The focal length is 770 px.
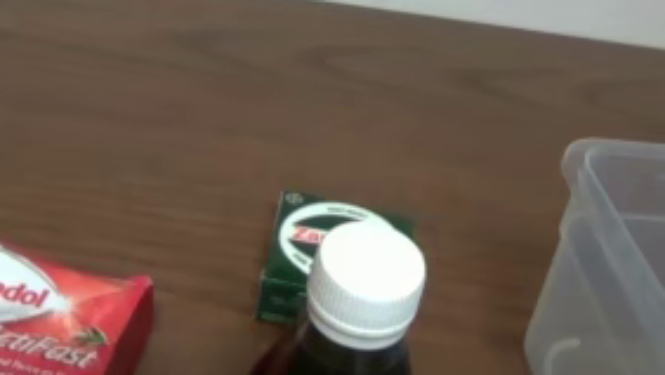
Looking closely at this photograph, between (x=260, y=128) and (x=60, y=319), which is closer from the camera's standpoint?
(x=60, y=319)

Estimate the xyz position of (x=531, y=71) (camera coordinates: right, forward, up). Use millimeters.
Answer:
(148, 564, 86)

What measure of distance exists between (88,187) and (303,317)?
7.84 inches

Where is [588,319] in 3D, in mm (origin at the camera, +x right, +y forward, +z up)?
(90, 274, -46)

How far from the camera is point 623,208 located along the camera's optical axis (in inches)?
11.61

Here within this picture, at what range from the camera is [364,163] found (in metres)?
0.437

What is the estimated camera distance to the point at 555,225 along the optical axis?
421mm

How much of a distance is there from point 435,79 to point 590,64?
143 mm

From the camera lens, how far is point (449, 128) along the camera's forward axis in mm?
482

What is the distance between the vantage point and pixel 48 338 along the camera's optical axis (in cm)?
25.8

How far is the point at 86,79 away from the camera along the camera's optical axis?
0.458 meters

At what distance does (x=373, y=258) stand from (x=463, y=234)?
0.676 ft

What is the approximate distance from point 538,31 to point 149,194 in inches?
14.34

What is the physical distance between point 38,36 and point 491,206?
0.997 ft

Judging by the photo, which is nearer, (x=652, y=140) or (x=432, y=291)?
(x=432, y=291)

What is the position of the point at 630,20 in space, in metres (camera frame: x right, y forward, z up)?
(0.238, 0.602, 0.134)

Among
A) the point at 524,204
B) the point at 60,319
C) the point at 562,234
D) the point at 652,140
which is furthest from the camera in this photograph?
the point at 652,140

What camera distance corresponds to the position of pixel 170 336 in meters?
0.315

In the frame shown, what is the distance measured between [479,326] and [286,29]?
29.1 centimetres

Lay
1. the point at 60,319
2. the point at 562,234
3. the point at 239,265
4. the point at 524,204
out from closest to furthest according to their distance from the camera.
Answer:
1. the point at 60,319
2. the point at 562,234
3. the point at 239,265
4. the point at 524,204

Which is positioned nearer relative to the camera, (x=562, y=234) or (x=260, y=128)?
(x=562, y=234)

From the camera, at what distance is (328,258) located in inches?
7.89

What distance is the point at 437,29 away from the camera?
1.961 ft
